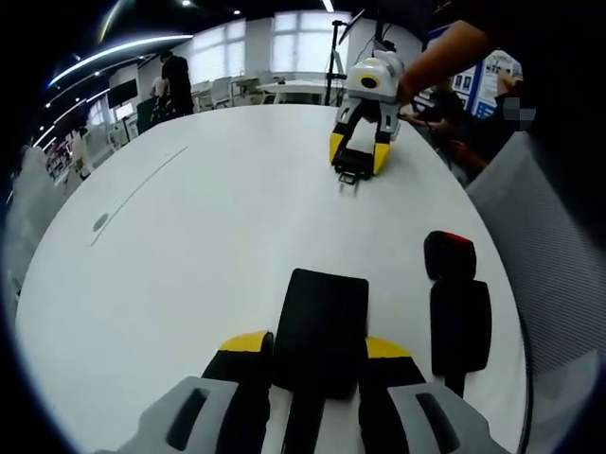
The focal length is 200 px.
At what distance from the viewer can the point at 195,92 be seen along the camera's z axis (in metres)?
2.085

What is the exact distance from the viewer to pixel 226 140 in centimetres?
36.7

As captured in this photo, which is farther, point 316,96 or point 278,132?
point 316,96

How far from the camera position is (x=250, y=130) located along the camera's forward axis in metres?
0.407

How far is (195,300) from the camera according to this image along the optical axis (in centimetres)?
14.3

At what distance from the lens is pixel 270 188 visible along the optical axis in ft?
0.801

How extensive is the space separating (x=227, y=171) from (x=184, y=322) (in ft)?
0.746

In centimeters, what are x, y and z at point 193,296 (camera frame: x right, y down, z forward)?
(-10.1, 4.7, 14.5)

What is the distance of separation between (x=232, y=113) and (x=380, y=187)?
2.016 feet

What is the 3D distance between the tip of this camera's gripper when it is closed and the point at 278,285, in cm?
5.8

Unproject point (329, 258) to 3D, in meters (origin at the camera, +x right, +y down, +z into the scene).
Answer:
(0.016, 0.015, 0.179)

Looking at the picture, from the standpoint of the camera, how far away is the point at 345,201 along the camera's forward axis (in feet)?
0.762

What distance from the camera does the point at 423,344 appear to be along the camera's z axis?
0.126m

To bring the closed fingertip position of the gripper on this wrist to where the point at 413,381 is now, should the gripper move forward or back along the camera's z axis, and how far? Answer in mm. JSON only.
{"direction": "back", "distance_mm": 56}

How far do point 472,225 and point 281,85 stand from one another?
186.1 cm

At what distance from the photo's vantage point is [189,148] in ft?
1.154

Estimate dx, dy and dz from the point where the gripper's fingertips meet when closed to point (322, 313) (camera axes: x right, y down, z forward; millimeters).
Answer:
(2, -20, -13)

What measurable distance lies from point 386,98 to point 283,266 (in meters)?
0.276

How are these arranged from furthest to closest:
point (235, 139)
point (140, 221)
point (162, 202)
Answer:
point (235, 139), point (162, 202), point (140, 221)

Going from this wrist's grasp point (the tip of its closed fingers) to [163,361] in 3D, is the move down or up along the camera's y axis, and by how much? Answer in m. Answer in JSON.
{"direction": "down", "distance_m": 0.036}

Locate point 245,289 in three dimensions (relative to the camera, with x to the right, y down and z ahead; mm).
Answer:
(-54, 39, 154)

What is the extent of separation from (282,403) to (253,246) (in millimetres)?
137

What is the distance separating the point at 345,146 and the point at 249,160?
155mm

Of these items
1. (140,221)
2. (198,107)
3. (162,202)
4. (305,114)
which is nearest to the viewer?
(140,221)

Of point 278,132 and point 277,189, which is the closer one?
point 277,189

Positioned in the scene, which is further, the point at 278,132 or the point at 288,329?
the point at 278,132

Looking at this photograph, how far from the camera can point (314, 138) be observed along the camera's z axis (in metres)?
0.366
